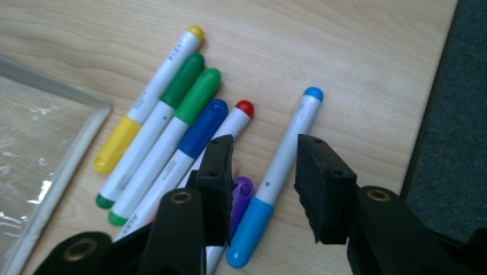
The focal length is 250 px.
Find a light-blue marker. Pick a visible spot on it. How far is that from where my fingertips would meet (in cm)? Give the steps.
Where the fingertips would meet: pixel (262, 152), depth ≈ 11.2 cm
Light-blue marker: pixel (275, 183), depth ≈ 17.1 cm
Ahead = object depth − fingertip depth = 17.1 − 11.2 = 5.9 cm
Right of the fingertips ≈ 1.3 cm
Down from the fingertips ≈ 2.5 cm
Straight-line distance = √(ahead² + right² + down²) = √(5.9² + 1.3² + 2.5²) = 6.5 cm
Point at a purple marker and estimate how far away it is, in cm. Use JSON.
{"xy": [241, 198], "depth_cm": 17.0}
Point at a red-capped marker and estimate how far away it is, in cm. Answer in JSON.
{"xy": [239, 117], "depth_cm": 18.0}
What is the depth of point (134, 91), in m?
0.207
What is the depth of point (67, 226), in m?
0.191
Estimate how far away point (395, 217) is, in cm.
6.2
